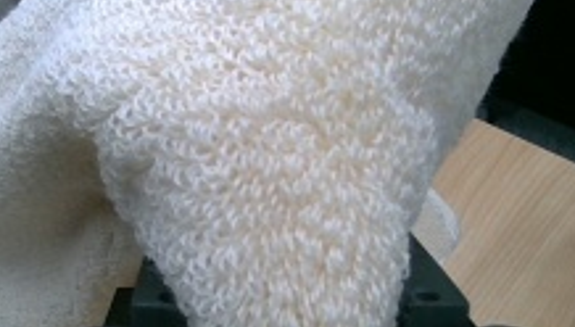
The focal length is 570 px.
**Question:** What's the camera's distance to the towel @ (251, 106)?
**Answer:** The camera is 0.078 m from the towel @ (251, 106).

**Question:** depth from camera for the spot at (228, 133)
**Answer:** Depth: 0.077 m.

**Question:** How far away does the spot at (191, 119) sit from the point where this was shot?
**Answer:** Estimated at 0.076 m.

**Question:** The spot at (478, 185) is how far from the camera?
**Answer:** That's 0.499 m.

**Question:** In this picture, how far from the camera is the spot at (90, 127)?
**Answer:** Depth: 0.081 m.

**Question:** the camera and the spot at (410, 3) less than 0.1 m apart? (yes/no)
**Answer:** Yes

**Question:** Give the 3D distance separating the towel @ (251, 106) and the spot at (228, 133).
**Answer:** I'd say 0.005 m.

**Question:** What depth would a depth sensor at the camera report for the spot at (272, 22)?
**Answer:** I'd estimate 0.082 m.

